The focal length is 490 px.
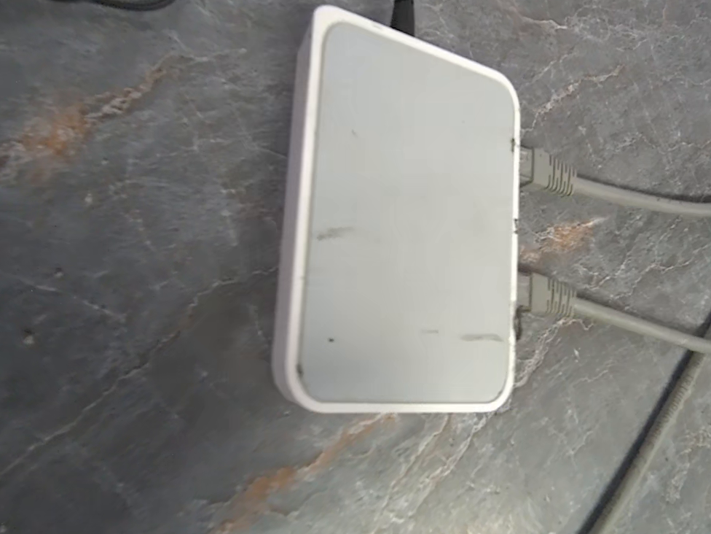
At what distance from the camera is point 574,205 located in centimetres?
19.3

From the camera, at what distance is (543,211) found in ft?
0.61

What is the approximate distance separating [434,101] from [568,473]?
0.447ft

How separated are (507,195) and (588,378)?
0.276 ft

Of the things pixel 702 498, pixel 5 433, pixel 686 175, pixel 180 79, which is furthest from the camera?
pixel 686 175

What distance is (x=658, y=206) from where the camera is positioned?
0.21 meters

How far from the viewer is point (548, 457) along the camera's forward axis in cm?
17.2

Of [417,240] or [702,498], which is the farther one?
[702,498]

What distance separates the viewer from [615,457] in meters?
0.18

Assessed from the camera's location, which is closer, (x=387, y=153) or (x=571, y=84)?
(x=387, y=153)

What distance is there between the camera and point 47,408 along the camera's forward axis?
0.13 meters

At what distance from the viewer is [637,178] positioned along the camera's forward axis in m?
0.21

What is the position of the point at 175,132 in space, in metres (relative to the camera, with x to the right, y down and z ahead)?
(-0.046, -0.034, 0.150)

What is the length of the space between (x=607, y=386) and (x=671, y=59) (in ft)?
0.52

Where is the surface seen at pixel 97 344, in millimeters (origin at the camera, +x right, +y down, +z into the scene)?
(-61, 19, 137)

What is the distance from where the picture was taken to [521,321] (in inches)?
6.97

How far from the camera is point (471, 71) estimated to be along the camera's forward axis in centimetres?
15.5

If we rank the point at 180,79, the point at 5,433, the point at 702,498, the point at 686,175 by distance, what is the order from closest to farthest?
1. the point at 5,433
2. the point at 180,79
3. the point at 702,498
4. the point at 686,175

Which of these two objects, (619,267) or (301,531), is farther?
(619,267)

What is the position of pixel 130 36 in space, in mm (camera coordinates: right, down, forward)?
(-57, -56, 150)

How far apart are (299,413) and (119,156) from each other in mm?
79

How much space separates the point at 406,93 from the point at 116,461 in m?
0.12

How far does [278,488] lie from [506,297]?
8.5 centimetres
